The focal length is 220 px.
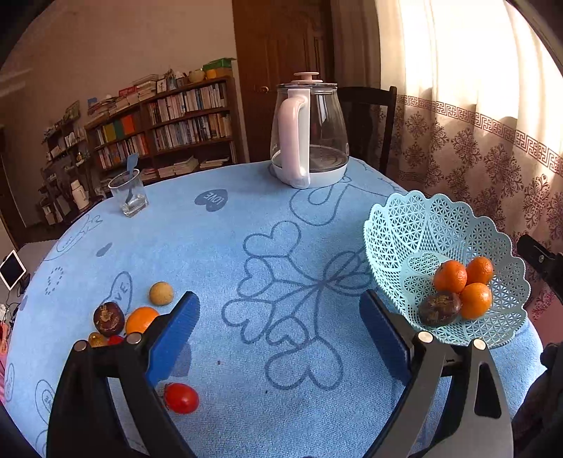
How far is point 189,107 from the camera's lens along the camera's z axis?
1.48m

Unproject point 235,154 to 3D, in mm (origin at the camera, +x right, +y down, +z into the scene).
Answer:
(-380, -673, 1765)

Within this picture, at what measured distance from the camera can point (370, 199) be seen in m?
0.33

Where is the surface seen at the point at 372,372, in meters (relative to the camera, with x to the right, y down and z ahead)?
(0.075, 0.113, 0.136)

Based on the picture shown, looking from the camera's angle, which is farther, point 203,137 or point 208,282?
point 203,137

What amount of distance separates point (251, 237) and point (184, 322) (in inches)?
7.44

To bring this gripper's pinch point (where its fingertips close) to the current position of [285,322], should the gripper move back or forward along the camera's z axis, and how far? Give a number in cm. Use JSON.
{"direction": "forward", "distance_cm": 5.2}

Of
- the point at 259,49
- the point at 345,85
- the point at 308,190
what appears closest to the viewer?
the point at 308,190

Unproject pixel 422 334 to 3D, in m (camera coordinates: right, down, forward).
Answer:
(0.057, 0.040, 0.065)

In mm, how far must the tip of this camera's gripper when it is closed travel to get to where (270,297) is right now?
82

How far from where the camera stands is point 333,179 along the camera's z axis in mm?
379

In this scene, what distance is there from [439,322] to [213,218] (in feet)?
1.04

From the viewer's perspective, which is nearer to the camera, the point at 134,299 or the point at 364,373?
the point at 364,373

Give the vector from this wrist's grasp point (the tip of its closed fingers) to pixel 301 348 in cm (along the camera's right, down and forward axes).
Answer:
(1.8, 6.2, 3.2)

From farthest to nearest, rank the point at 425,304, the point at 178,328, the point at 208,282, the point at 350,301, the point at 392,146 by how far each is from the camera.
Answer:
the point at 392,146 > the point at 208,282 > the point at 350,301 > the point at 425,304 > the point at 178,328

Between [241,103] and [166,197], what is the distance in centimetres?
163.8

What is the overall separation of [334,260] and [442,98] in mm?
818

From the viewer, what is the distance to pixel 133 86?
1.24 meters

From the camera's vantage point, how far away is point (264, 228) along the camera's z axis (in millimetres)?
290

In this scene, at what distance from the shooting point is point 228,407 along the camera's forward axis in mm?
122

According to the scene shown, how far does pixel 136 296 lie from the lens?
0.21 m

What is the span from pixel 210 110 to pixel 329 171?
1.57 metres

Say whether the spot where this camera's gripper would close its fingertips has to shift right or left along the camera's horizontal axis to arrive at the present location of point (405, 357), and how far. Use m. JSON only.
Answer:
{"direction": "right", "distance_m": 0.046}

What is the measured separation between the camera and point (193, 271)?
0.783ft

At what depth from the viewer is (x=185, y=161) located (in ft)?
5.72

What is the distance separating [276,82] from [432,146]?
4.754ft

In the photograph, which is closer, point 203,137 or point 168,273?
point 168,273
